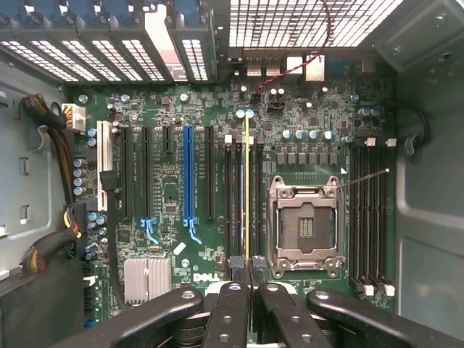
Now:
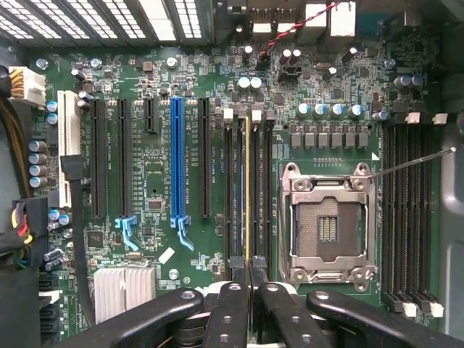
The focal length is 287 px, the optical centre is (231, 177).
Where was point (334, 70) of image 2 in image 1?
[310, 105]
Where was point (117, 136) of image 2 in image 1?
[141, 155]
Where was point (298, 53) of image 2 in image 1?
[282, 91]
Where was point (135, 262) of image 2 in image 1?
[155, 253]
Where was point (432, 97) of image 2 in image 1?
[388, 124]
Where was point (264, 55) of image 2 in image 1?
[256, 94]
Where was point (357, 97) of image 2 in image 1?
[329, 124]
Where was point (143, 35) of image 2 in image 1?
[162, 78]
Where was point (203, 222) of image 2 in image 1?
[208, 222]
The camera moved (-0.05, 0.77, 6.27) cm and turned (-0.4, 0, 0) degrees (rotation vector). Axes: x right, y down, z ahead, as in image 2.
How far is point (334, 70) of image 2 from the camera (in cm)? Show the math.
In image 1: (310, 105)
Lens distortion: small
Corrected for the turn = (310, 105) rotated by (0.4, 0, 0) degrees = (310, 103)
Disparity in y = 103 − 70 = 33 px
Pixels from centre = 103 − 177 = -74 px
Depth = (focal length × move down − pixels from centre × move ahead) ÷ disparity = (287 × 0.77 − (-74) × 6.27) ÷ 33 = (220.99 − (-463.98)) ÷ 33 = 684.97 ÷ 33 = 20.8 cm
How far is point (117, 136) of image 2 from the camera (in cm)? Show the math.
In image 1: (141, 155)
Lens distortion: small
Corrected for the turn = (141, 155) rotated by (0.4, 0, 0) degrees = (141, 153)
Disparity in x = 141 − 117 = 24 px
Pixels from centre = 141 − 231 = -90 px
Depth = (focal length × move right − pixels from centre × move ahead) ÷ disparity = (287 × (-0.05) − (-90) × 6.27) ÷ 24 = (-14.35 − (-564.3)) ÷ 24 = 549.95 ÷ 24 = 22.9 cm
